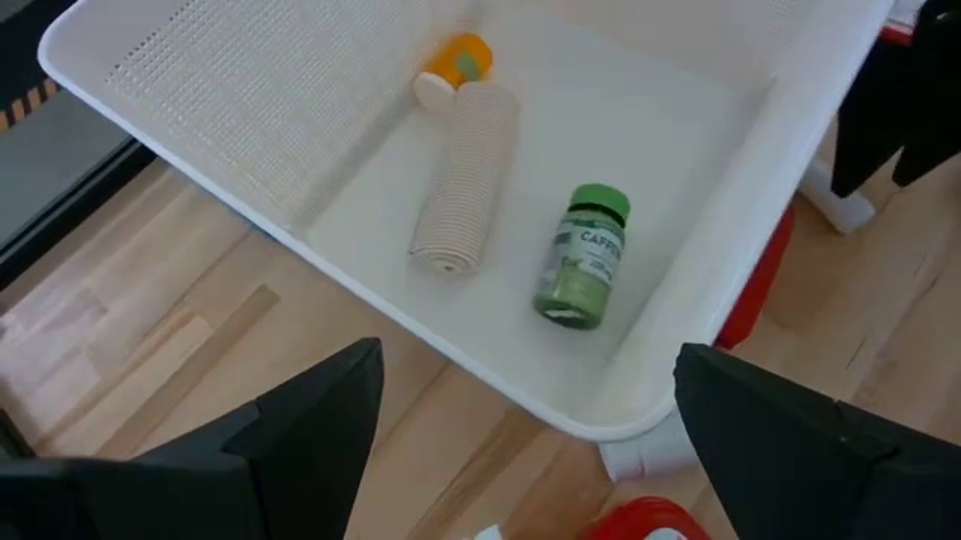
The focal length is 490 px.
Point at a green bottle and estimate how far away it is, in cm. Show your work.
Pixel: (583, 257)
Edges: (563, 324), (609, 186)
Size in pixels = sqrt((609 - 563)**2 + (324 - 186)**2) = 145 px
Real size ~ 10.5 cm
Depth = focal length * real size / size in pixels = 490 * 10.5 / 145 = 35.5 cm
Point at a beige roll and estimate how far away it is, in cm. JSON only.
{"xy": [467, 179], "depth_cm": 38.1}
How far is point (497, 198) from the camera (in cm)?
39.5
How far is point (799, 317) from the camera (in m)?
0.354
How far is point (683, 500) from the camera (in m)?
0.318
